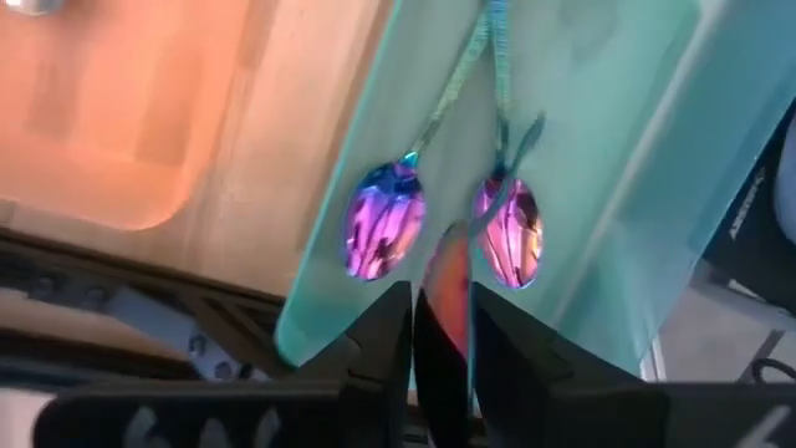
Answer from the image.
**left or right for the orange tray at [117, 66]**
To line up with the orange tray at [117, 66], the gripper must shift left.

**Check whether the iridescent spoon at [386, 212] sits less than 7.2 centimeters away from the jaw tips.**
No.

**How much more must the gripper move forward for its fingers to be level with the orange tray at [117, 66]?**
The along-axis distance from the fingertips to the orange tray at [117, 66] works out to 9.7 centimeters.

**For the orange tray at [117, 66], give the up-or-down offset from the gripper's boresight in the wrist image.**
In the wrist camera image, the vertical offset of the orange tray at [117, 66] from the gripper's pointing line is 6.2 centimeters up.

